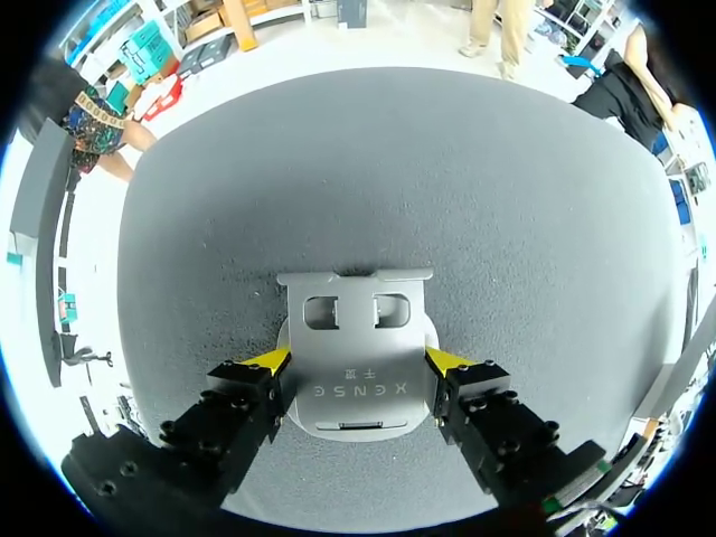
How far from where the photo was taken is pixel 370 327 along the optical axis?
95 mm

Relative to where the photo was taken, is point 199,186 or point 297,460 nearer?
point 297,460

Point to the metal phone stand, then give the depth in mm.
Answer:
(357, 348), 94 mm

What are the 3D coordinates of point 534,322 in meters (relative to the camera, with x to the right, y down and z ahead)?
(0.107, 0.037, 0.113)

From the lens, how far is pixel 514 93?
0.454 ft

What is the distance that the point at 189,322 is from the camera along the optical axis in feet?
0.366

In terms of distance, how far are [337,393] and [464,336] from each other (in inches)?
2.80

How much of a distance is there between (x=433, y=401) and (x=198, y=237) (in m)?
0.151

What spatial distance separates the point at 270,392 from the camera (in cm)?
7.6

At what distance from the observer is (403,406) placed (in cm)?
9.0

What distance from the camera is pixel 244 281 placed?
0.115 metres

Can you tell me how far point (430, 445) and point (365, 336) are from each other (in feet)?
0.285

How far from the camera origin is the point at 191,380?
0.348ft

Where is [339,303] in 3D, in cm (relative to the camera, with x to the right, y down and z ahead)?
(-0.8, 1.7, 9.6)

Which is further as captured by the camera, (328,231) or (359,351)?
(328,231)

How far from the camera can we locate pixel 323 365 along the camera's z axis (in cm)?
9.2

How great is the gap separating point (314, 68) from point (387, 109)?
74mm
